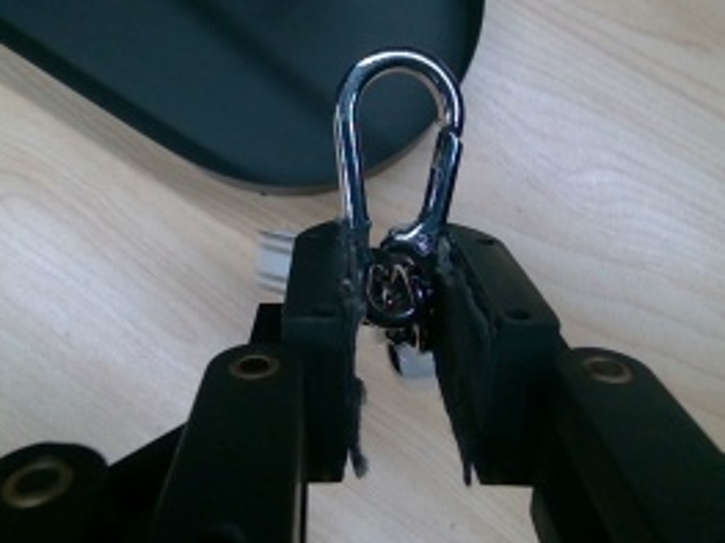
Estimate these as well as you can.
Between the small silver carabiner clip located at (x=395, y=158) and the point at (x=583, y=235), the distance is 3.4 in.
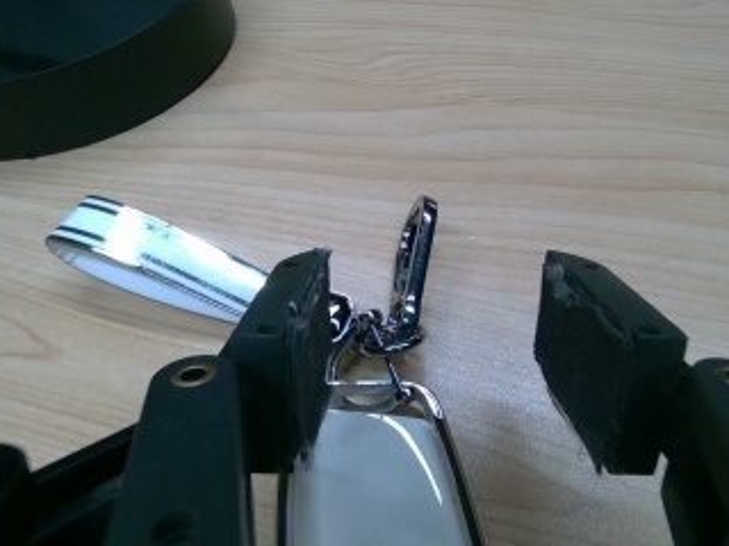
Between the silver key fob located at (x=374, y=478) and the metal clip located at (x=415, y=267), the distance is 2.1 in.
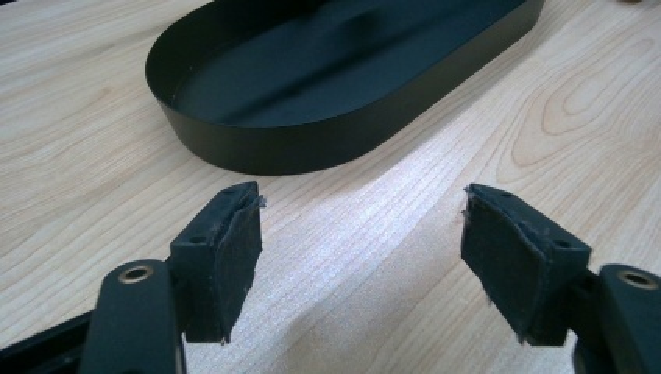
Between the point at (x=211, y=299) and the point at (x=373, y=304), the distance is 2.7 in.
